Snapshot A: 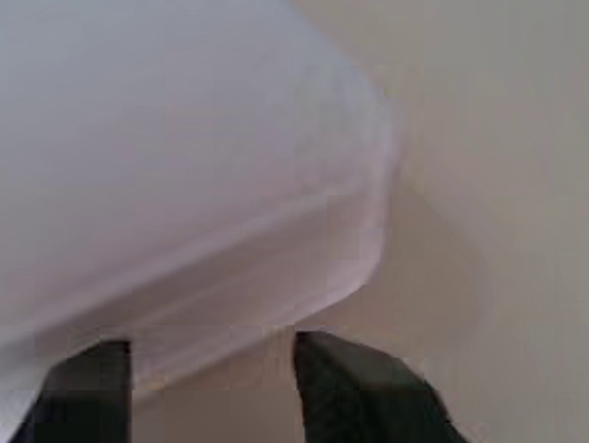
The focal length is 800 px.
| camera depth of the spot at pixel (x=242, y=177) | 10.0 cm |
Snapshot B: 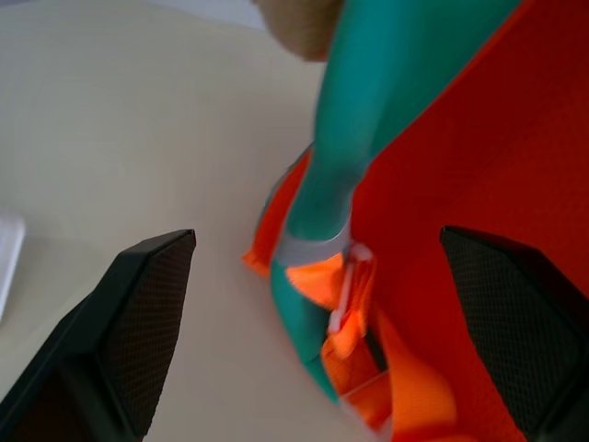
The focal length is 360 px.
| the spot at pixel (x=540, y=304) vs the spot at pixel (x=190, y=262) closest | the spot at pixel (x=540, y=304) |
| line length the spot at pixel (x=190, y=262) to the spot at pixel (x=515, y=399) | 8.2 cm |
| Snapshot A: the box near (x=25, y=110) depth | 10.5 cm |
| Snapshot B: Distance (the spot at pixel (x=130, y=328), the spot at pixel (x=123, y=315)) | 0.4 cm |
